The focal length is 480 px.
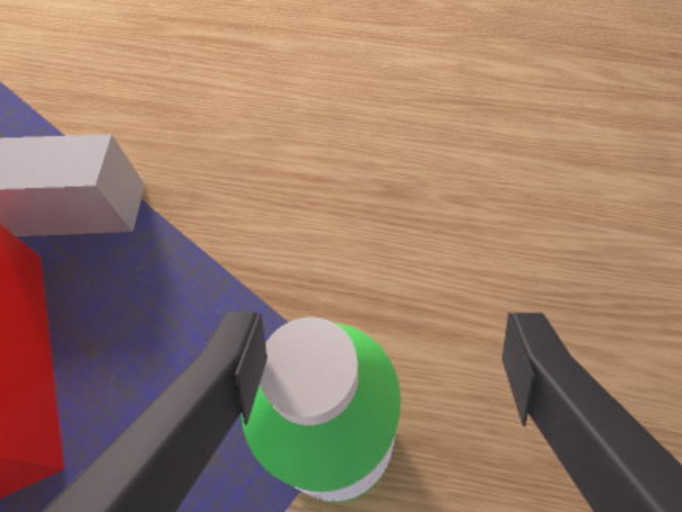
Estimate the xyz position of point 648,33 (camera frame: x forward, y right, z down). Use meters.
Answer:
(0.432, 0.298, -0.215)

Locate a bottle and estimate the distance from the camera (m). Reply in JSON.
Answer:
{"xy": [318, 393], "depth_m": 0.146}

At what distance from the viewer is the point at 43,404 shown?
0.949 ft

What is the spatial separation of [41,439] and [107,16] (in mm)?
400

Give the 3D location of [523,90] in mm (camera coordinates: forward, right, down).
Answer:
(405, 161, -147)

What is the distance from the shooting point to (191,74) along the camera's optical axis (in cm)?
43.5

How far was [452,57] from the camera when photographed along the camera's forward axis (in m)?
0.429

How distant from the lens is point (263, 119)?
1.326ft

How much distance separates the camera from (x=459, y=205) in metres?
0.352

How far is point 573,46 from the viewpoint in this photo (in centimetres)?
42.9

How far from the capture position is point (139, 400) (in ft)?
0.991

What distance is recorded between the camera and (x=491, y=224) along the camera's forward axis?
34.3 centimetres
